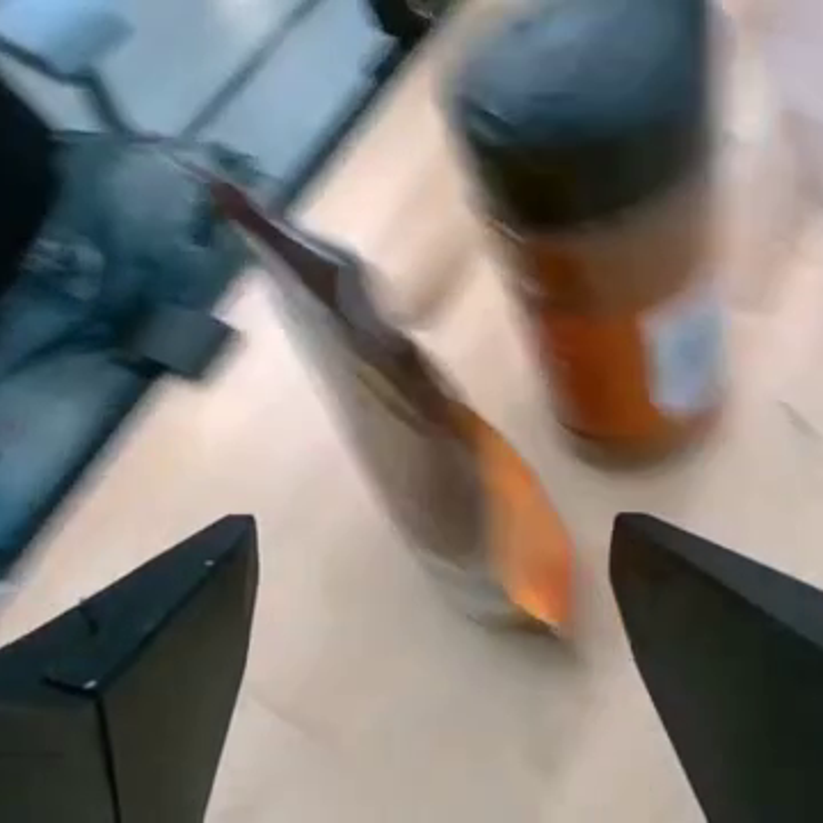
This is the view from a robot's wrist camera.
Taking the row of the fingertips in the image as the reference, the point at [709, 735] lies below it.
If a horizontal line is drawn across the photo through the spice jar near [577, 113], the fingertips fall below it.
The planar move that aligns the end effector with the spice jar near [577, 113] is 24 millimeters to the right and 60 millimeters up.
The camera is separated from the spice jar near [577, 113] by 117 millimeters.
